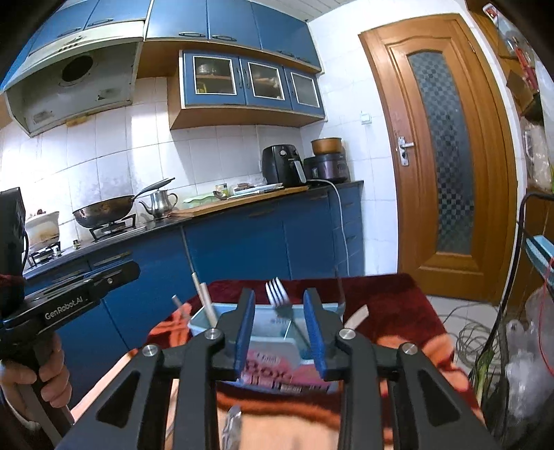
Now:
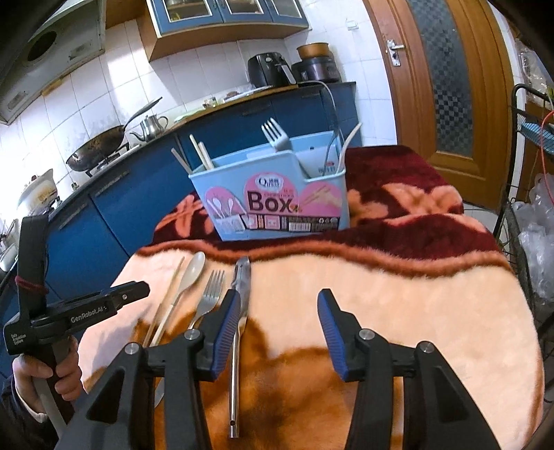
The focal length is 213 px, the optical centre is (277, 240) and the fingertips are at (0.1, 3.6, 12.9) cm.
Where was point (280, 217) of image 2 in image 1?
[274, 381]
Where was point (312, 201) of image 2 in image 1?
[305, 375]
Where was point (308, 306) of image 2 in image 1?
out of view
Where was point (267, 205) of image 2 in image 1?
[263, 372]
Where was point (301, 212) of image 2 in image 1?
[293, 381]
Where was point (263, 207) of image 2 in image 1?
[258, 372]
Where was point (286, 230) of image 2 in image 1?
[278, 389]
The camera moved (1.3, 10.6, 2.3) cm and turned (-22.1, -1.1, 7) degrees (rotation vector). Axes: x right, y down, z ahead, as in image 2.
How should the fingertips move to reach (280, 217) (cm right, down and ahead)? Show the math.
Match in image 1: (274, 381)
Lens distortion: too large to triangulate
Estimated depth: about 25.4 cm
Right of the camera = (x - centre x) * depth / focal length = (280 - 277) * 25.4 / 213 = 0.4 cm
Down from the camera = (y - centre y) * depth / focal length = (217 - 240) * 25.4 / 213 = -2.7 cm
From the fingertips = (right, down, depth) - fingertips = (0.4, -2.7, 25.4) - (0.1, 3.6, 12.9) = (0.3, -6.3, 12.5) cm
If I closed now, would that point be between the fingertips? no
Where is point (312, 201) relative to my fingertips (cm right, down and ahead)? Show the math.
Match in image 1: (305, 375)
Lens distortion: too large to triangulate
Estimated depth: about 23.4 cm
Right of the camera = (x - centre x) * depth / focal length = (312 - 277) * 23.4 / 213 = 3.8 cm
Down from the camera = (y - centre y) * depth / focal length = (201 - 240) * 23.4 / 213 = -4.3 cm
From the fingertips = (right, down, depth) - fingertips = (3.8, -4.3, 23.4) - (0.1, 3.6, 12.9) = (3.7, -7.9, 10.5) cm
If I closed now, would that point be between the fingertips? no
